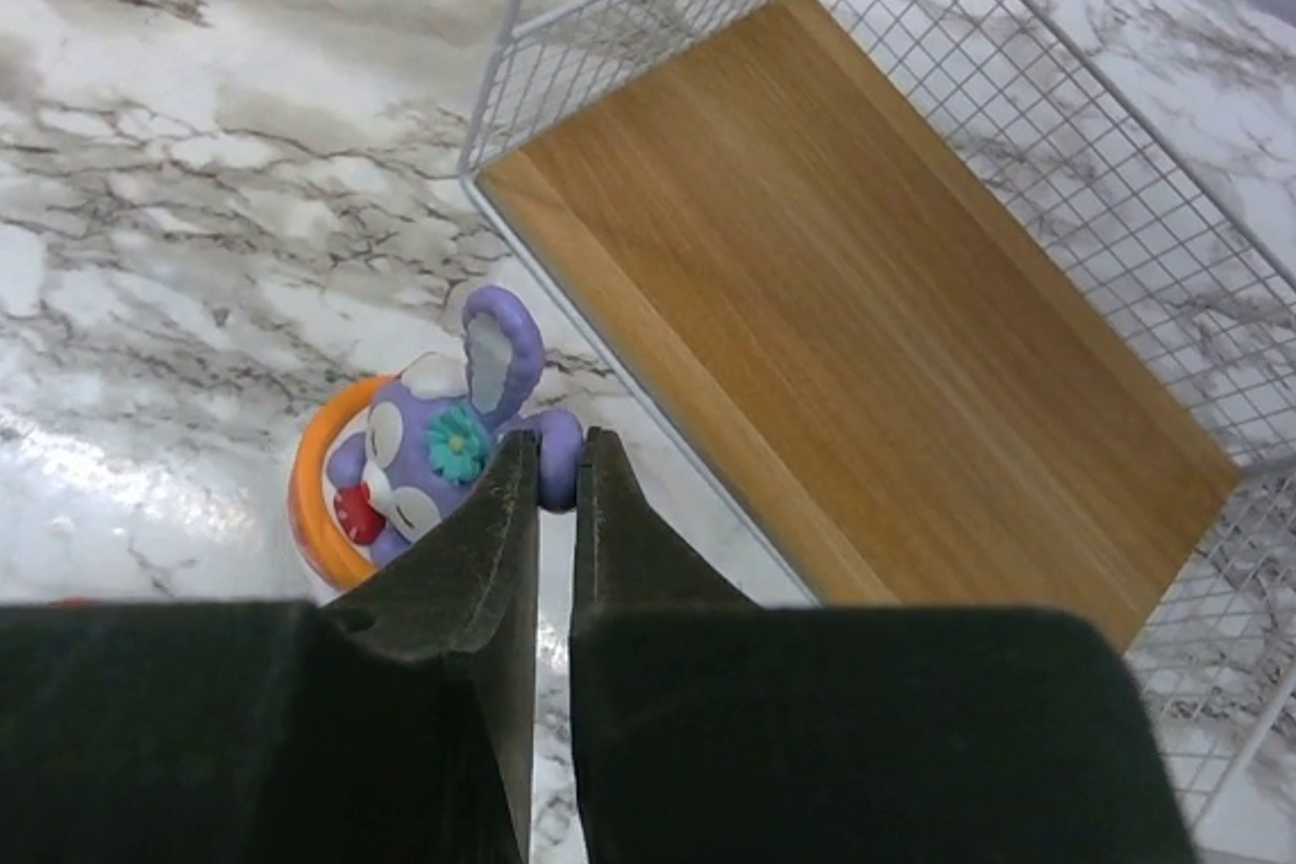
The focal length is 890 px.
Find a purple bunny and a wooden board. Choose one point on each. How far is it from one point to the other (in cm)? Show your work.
Purple bunny: pixel (421, 452), depth ≈ 15.9 cm
Wooden board: pixel (924, 413), depth ≈ 34.1 cm
Difference in the image plane ≈ 15.7 cm
Depth difference = 34.1 - 15.9 = 18.2 cm
Distance = √(difference in the image plane² + depth difference²) = √(15.7² + 18.2²) = 24.0 cm
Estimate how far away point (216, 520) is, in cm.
27.4
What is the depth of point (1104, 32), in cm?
47.8
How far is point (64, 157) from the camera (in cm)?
30.0
